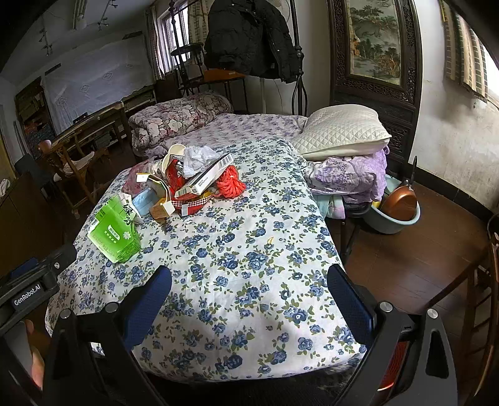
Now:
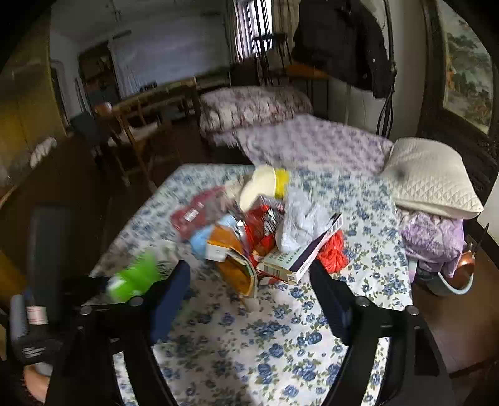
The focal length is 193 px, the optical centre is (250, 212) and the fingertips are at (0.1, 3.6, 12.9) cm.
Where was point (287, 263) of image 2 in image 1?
[190, 183]
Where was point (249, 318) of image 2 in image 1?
[179, 238]
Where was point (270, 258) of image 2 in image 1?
[181, 188]
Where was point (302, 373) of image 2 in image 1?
[226, 264]
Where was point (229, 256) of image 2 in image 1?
[149, 179]
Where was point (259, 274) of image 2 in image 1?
[177, 201]
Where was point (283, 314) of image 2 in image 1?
[203, 228]
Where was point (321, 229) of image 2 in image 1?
[206, 156]
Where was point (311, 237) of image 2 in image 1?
[201, 163]
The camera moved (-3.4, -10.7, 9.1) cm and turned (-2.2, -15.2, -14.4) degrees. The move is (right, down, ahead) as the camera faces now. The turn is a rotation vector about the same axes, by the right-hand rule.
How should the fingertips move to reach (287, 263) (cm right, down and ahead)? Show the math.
Match in image 1: (190, 183)
Lens distortion: small
With the camera's turn undone = (190, 183) rotated by (2.2, 15.2, 14.4) degrees = (252, 169)
Disparity in y = 169 - 263 = -94 px
Pixels from centre = 169 - 212 = -43 px
Depth = (focal length × move down - pixels from centre × move ahead) / disparity = (193 × (-10.7) - (-43) × 9.1) / (-94) = (-2065.1 - (-391.3)) / (-94) = -1673.8 / (-94) = 17.8 cm
Right of the camera ≈ 3.5 cm
Down from the camera ≈ 4.9 cm
From the fingertips = (right, down, depth) - fingertips = (3.5, 4.9, 17.8) - (0.1, 3.6, 12.9) = (3.4, 1.3, 4.9) cm
If I closed now, would that point be between the fingertips? no
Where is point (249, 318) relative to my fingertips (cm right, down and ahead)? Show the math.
Match in image 1: (179, 238)
Lens distortion: too large to triangulate
Estimated depth ≈ 18.8 cm
Right of the camera ≈ -0.1 cm
Down from the camera ≈ 11.6 cm
From the fingertips = (right, down, depth) - fingertips = (-0.1, 11.6, 18.8) - (0.1, 3.6, 12.9) = (-0.2, 8.0, 5.9) cm
If I closed now, would that point be between the fingertips? no
